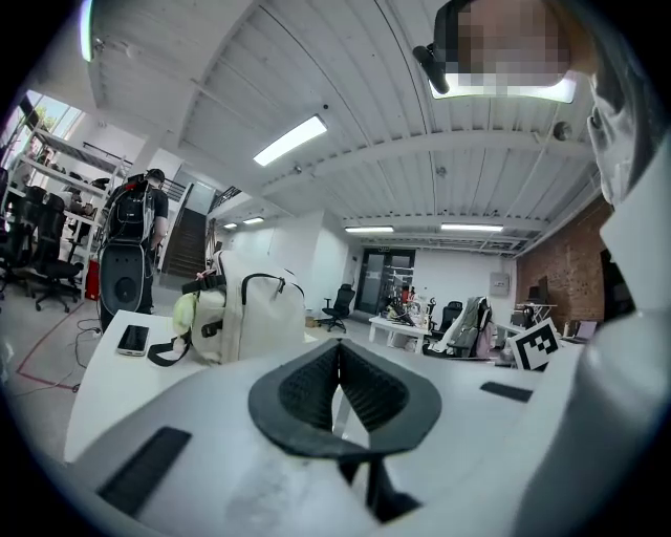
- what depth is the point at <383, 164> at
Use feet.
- 6.8 ft
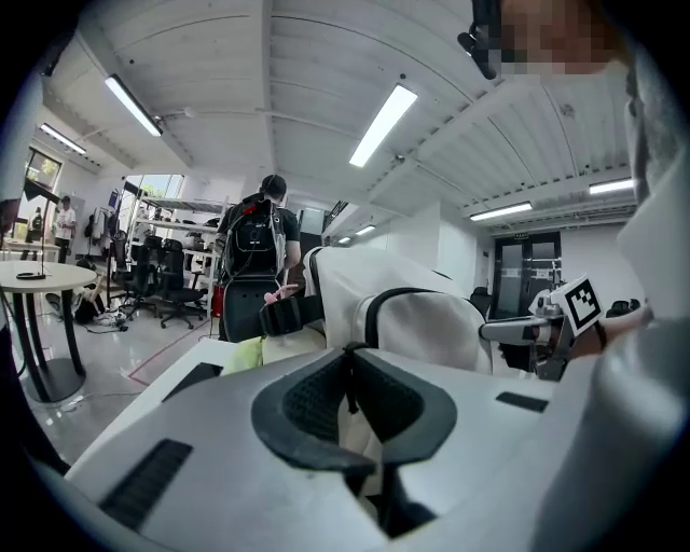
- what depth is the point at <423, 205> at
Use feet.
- 11.0 ft
